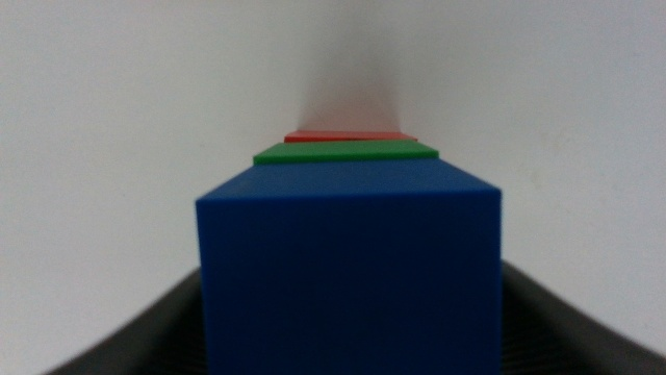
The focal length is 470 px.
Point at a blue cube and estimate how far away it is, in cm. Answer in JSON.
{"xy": [349, 281], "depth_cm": 8.8}
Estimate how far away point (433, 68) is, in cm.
21.0
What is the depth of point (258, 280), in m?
0.088
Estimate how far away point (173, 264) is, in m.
0.215
